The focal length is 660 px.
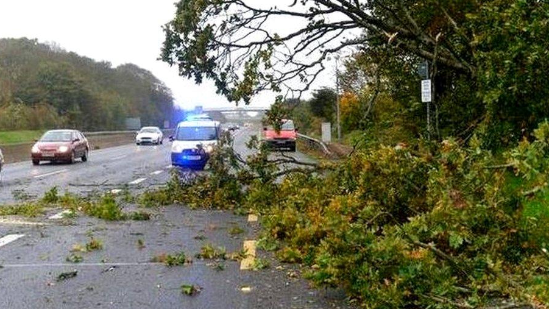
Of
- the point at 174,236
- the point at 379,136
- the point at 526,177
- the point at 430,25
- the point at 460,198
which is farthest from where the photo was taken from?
the point at 430,25

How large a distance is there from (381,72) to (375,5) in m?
2.74

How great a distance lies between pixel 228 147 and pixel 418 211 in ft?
18.9

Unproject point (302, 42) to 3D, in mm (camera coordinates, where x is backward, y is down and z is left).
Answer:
(-15505, -2624, -656)

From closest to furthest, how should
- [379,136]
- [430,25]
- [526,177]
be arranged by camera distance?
[526,177]
[379,136]
[430,25]

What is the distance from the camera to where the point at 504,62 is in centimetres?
1045

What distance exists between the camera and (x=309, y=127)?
2268 inches

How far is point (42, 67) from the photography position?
73.6 m

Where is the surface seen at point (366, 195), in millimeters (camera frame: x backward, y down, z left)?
(-8169, 512, -1136)

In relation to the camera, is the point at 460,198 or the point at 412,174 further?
the point at 412,174

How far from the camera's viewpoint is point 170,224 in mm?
10697

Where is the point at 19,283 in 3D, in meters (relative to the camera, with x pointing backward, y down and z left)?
(-6.65, 1.29, 2.56)

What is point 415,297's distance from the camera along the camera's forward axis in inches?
222

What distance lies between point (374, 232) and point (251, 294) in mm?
1313

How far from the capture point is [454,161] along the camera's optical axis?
22.6 feet

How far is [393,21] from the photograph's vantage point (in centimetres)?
1551

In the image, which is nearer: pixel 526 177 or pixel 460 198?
pixel 526 177

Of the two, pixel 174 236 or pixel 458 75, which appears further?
pixel 458 75

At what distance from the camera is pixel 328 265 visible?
18.9 feet

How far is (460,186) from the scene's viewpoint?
681 centimetres

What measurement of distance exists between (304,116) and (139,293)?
5198 centimetres

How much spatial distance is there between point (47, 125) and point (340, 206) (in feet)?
200

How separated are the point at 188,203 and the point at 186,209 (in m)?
0.62
